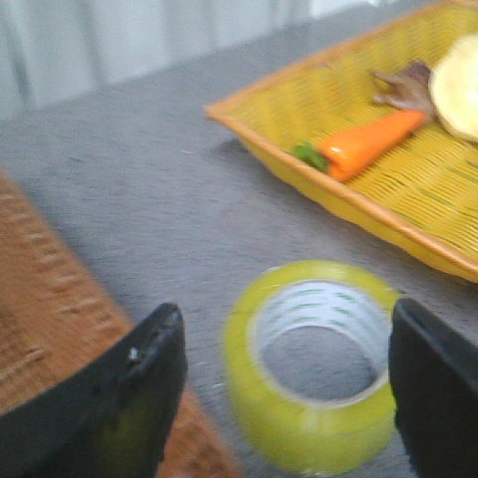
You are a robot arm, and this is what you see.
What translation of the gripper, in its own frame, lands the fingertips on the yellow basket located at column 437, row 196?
Go 5.4 in right, 2.4 in down and 12.3 in forward.
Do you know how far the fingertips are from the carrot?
Close to 12.5 in.
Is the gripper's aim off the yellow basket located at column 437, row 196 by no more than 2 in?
No.
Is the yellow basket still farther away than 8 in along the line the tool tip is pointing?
Yes.
